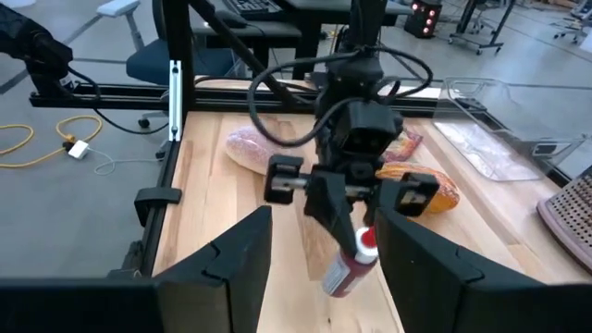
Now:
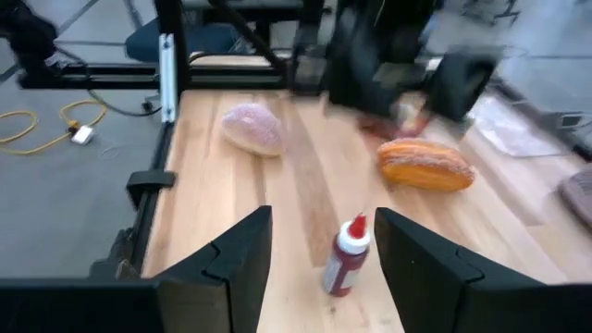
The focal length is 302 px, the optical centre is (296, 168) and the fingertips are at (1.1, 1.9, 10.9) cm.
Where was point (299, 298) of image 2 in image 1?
[297, 310]
